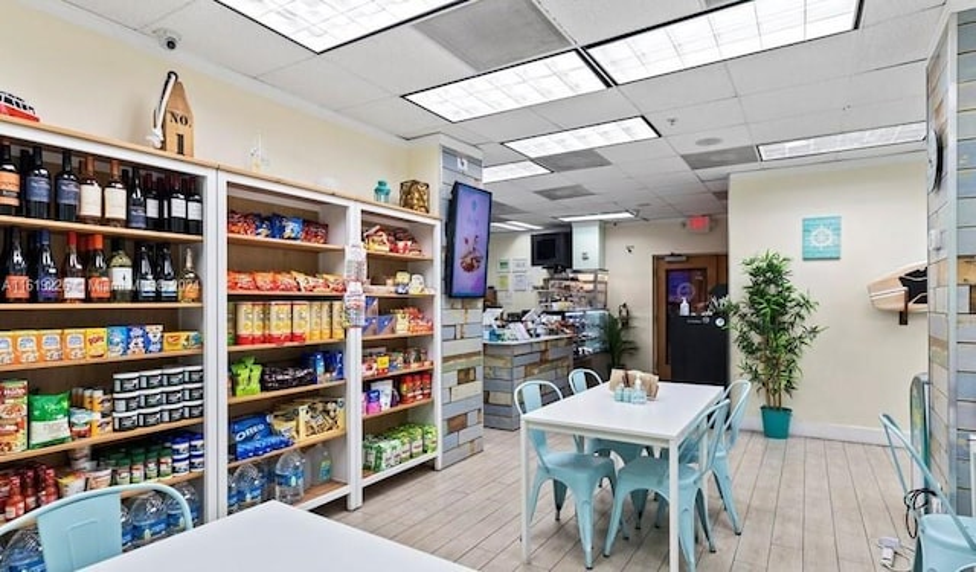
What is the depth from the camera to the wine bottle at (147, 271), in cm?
261.3
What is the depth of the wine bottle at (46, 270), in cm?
228.5
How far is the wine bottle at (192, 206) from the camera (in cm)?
274.0
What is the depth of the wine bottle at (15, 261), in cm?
221.5
